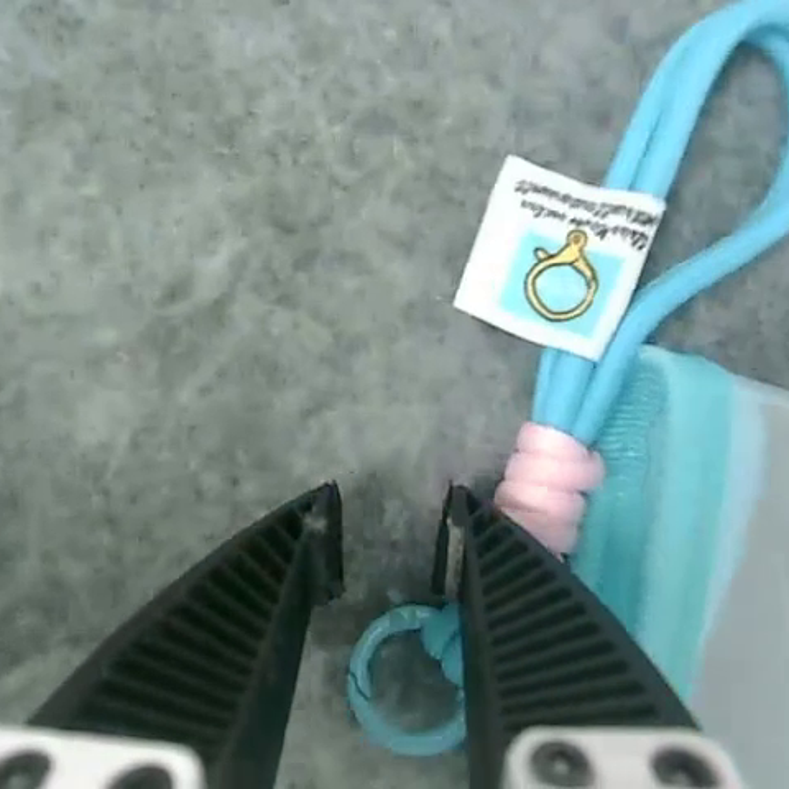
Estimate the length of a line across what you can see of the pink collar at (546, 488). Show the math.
Real size ≈ 1.4 cm
Opposite edges: (504, 471), (583, 503)
Apparent size = √((583 - 504)² + (503 - 471)²) = 85 px
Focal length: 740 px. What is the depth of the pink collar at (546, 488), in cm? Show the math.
Depth = focal length × real size / apparent size = 740 × 1.4 / 85 = 12.2 cm
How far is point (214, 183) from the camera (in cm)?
12.8
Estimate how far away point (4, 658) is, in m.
0.122
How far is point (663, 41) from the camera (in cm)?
14.0
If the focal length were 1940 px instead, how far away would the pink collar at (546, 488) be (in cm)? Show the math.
Depth = focal length × real size / apparent size = 1940 × 1.4 / 85 = 32.0 cm
